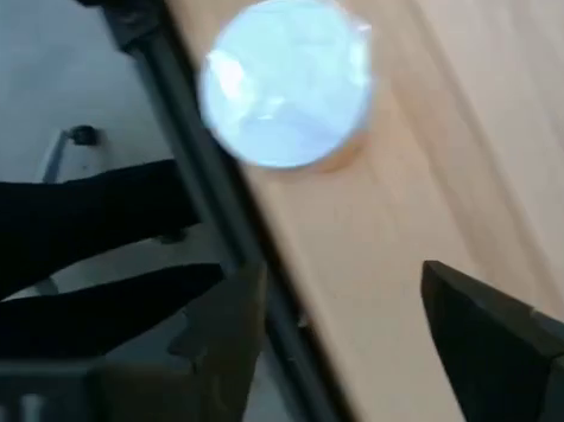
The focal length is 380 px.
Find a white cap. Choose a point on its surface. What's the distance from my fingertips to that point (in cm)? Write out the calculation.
Where the fingertips would meet: pixel (350, 275), depth ≈ 10.9 cm
White cap: pixel (286, 83), depth ≈ 9.5 cm
Ahead = object depth - fingertip depth = 9.5 - 10.9 = -1.4 cm
Right of the fingertips ≈ -1.7 cm
Down from the fingertips ≈ -5.0 cm
Distance = √(ahead² + right² + down²) = √((-1.4)² + (-1.7)² + (-5.0)²) = 5.5 cm
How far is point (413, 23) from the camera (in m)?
0.154
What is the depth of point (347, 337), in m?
0.162
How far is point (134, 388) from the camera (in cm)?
4.0
